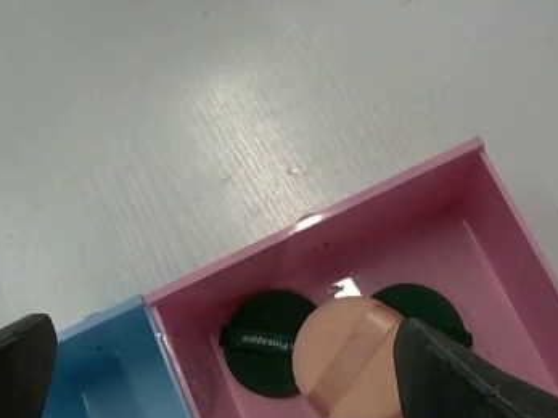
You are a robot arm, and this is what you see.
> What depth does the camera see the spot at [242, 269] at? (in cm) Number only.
26.6
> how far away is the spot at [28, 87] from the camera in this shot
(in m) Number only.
0.372
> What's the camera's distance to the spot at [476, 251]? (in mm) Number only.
310
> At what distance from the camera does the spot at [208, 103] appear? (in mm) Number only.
354
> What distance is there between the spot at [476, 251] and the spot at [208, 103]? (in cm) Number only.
16.3
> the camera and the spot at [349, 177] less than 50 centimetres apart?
Yes
